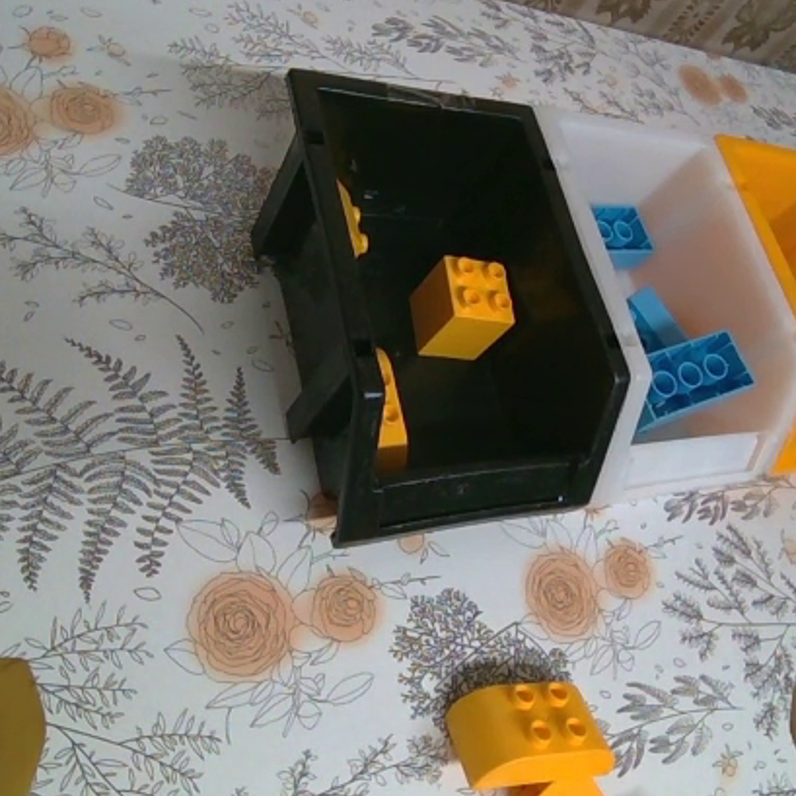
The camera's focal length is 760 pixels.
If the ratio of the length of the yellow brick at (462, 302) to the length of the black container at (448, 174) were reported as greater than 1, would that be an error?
yes

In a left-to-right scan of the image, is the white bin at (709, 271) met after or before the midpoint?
after

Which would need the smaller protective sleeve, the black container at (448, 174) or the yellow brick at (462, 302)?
the yellow brick

